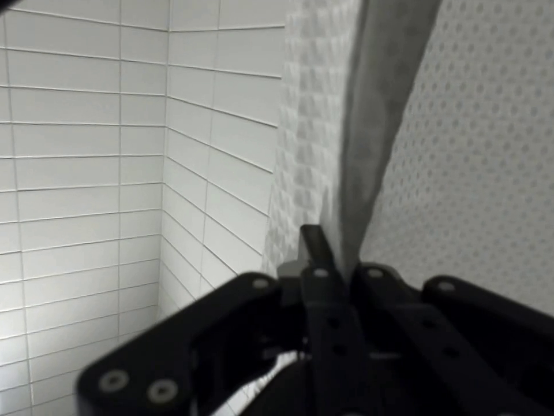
<question>Under 20cm from the camera, the spot at (124, 351)? True or false?</question>
<answer>true</answer>
<question>Estimate the extra distance from the camera to the spot at (123, 65) compared with the spot at (222, 99). In centimetres, please.</question>
<answer>14.2cm</answer>
<question>What distance is the spot at (322, 359) from the camera at (centimetres)?</question>
<answer>8.5cm</answer>
<question>At what distance from the camera does the spot at (149, 149) appear (centimetres)?</question>
<answer>106.5cm</answer>
